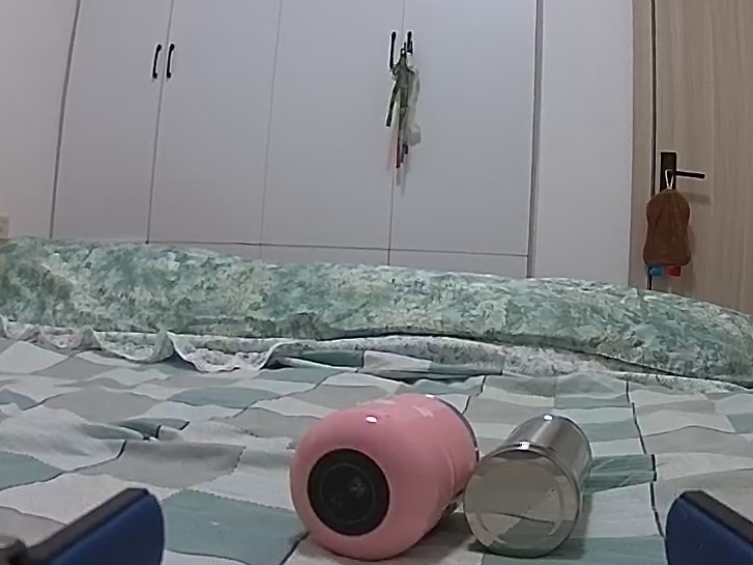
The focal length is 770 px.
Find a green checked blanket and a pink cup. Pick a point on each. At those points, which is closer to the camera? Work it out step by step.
Green checked blanket: at (3, 433), depth ≈ 55.0 cm
Pink cup: at (377, 471), depth ≈ 38.6 cm
Comparison: 38.6 < 55.0
Closer: pink cup
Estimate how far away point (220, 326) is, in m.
1.249
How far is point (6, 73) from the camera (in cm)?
230.9
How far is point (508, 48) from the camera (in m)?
2.365
